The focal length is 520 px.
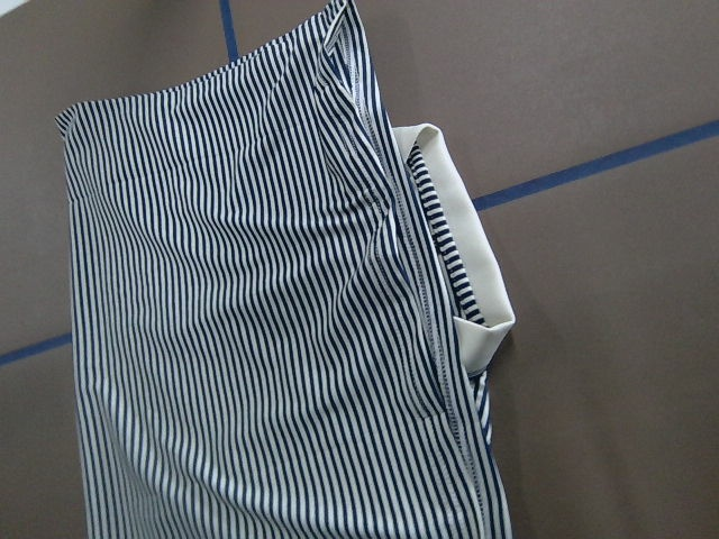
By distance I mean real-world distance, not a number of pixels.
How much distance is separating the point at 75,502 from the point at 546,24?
0.52 m

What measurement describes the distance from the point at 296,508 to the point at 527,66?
13.83 inches

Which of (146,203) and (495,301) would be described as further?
(146,203)

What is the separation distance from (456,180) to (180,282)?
0.780 ft

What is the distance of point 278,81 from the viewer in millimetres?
429

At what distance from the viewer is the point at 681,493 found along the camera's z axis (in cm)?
29.2

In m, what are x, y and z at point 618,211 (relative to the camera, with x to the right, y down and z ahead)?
(0.167, -0.036, 0.336)

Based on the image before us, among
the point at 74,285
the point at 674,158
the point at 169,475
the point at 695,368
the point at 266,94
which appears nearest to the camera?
the point at 695,368

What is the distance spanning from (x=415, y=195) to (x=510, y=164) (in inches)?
2.78

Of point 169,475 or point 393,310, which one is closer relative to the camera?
point 393,310

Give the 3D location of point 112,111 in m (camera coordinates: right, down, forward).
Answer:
(-0.231, -0.145, 0.483)

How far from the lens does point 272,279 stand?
0.40 metres

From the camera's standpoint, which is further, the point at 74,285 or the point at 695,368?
the point at 74,285

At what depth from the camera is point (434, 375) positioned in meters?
0.34

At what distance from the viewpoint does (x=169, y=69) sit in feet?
1.62

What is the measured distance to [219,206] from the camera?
43.0 cm

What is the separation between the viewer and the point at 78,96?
526mm

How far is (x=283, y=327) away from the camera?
392mm

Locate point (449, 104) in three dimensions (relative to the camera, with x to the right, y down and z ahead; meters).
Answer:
(0.067, -0.123, 0.391)

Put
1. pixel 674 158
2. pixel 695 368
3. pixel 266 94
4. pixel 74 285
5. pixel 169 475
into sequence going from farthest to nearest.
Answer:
1. pixel 74 285
2. pixel 266 94
3. pixel 169 475
4. pixel 674 158
5. pixel 695 368

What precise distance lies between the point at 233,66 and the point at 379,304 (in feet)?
0.83

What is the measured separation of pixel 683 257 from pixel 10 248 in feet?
1.88

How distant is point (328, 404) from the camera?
36.1 cm
